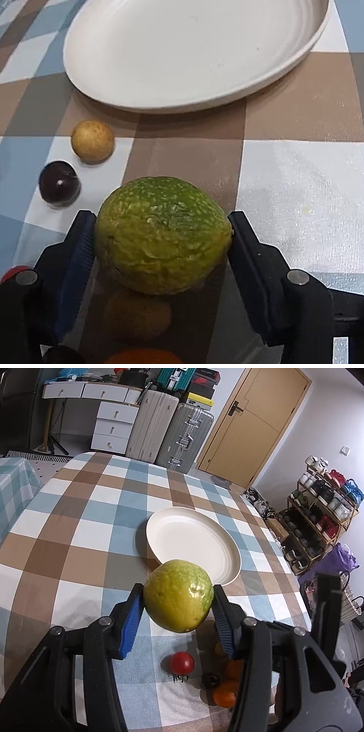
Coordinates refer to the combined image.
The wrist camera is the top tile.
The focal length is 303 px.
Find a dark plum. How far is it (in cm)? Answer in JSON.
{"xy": [60, 182], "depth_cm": 17.2}
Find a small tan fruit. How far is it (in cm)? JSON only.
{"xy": [92, 140], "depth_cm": 17.6}
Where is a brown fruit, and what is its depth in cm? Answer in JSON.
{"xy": [136, 313], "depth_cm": 11.6}
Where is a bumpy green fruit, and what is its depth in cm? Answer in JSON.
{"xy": [161, 242], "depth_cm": 10.0}
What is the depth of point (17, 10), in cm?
39.0
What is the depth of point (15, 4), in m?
0.41
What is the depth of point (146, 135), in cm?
18.8
